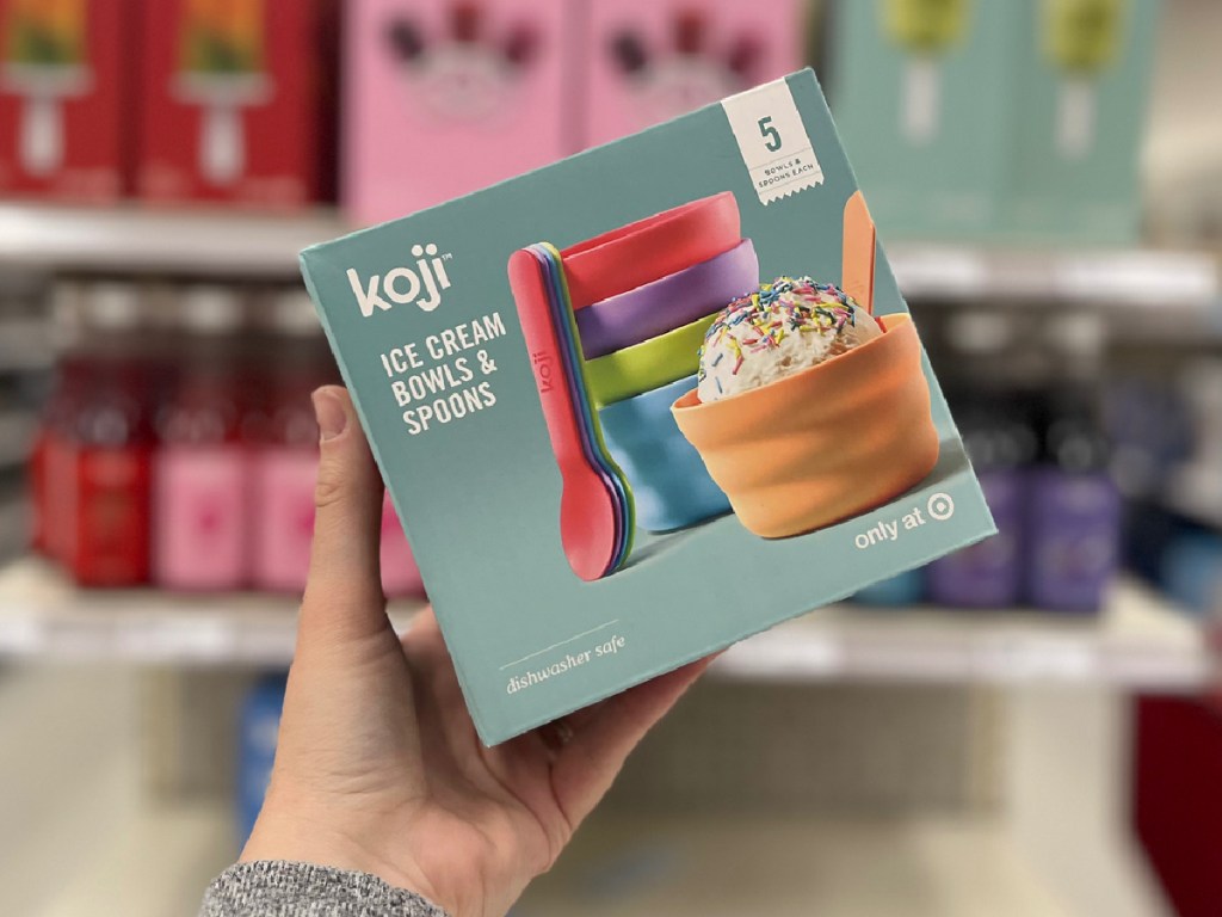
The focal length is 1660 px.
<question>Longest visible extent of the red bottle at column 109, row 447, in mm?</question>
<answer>About 189 millimeters</answer>
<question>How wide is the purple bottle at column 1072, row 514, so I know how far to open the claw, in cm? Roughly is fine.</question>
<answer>About 5 centimeters</answer>
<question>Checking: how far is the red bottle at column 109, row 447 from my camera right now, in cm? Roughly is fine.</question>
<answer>About 103 centimeters</answer>
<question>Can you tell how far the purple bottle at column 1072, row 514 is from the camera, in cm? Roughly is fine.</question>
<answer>About 102 centimeters</answer>
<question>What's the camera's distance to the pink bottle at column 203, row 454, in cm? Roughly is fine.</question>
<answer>About 103 centimeters</answer>
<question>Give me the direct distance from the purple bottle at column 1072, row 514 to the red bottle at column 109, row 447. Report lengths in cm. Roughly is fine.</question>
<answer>About 60 centimeters</answer>
